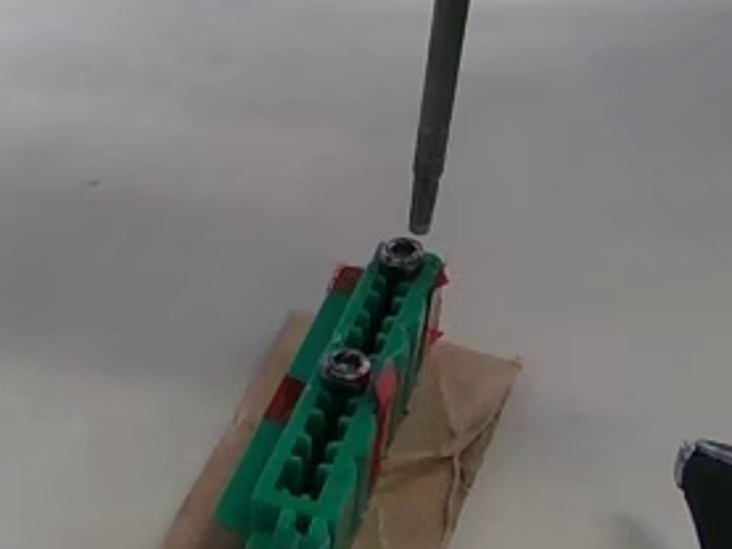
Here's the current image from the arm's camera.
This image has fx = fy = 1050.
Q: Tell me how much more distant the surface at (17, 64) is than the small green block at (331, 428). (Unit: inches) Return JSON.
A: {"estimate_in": 3.5}
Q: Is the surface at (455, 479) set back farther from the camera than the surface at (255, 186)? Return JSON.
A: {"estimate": false}
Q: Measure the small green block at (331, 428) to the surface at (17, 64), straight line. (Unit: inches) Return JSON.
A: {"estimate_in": 4.8}
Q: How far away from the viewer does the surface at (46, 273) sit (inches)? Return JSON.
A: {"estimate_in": 5.7}
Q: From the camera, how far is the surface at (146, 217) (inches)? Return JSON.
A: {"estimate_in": 6.2}
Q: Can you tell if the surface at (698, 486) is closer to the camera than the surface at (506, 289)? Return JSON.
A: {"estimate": true}
